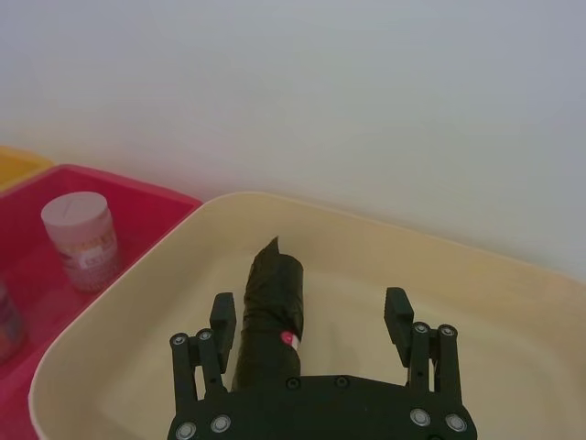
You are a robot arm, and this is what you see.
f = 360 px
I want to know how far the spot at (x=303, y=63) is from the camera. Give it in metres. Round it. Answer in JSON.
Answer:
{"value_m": 0.31}
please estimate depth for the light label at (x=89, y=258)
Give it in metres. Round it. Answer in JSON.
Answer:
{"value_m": 0.31}
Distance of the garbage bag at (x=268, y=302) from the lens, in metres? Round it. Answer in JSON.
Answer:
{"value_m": 0.28}
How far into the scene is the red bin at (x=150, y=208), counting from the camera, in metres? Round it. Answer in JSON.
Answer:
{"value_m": 0.37}
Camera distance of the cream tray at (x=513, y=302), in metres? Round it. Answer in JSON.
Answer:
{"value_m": 0.32}
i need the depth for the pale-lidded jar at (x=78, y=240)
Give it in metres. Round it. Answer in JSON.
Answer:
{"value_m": 0.29}
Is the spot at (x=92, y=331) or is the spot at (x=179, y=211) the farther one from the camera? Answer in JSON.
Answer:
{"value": "spot at (x=179, y=211)"}
